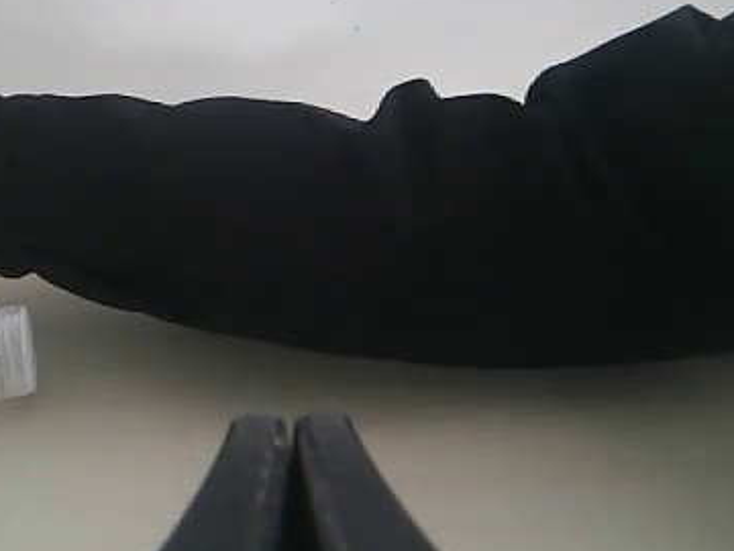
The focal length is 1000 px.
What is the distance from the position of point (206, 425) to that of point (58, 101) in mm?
154

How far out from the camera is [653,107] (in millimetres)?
372

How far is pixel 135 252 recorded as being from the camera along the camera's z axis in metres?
0.40

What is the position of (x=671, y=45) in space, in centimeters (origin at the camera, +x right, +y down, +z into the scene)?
(11.2, -8.5, 37.9)

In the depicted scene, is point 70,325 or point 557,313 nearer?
point 557,313

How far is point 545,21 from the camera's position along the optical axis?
0.68 metres

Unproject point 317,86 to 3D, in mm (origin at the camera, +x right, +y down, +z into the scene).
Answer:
(-34, -130, 684)

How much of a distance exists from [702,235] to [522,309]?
0.07m

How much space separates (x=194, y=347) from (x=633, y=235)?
0.710 ft

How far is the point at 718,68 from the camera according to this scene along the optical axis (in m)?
0.37

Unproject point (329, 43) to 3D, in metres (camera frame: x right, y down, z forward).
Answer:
(-0.025, -0.156, 0.669)

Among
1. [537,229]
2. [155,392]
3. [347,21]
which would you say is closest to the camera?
[537,229]

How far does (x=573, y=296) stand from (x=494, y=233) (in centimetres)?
4.0

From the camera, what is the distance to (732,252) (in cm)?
37.8

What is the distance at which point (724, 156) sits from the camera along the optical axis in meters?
0.36

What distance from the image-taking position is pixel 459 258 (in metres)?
0.40

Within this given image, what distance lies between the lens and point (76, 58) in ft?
2.12

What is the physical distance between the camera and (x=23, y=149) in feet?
1.30

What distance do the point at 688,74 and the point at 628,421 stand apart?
0.510 ft

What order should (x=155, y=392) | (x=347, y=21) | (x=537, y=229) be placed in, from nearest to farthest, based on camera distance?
(x=537, y=229), (x=155, y=392), (x=347, y=21)

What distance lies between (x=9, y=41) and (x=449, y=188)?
38.0cm

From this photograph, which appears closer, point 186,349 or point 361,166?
point 361,166
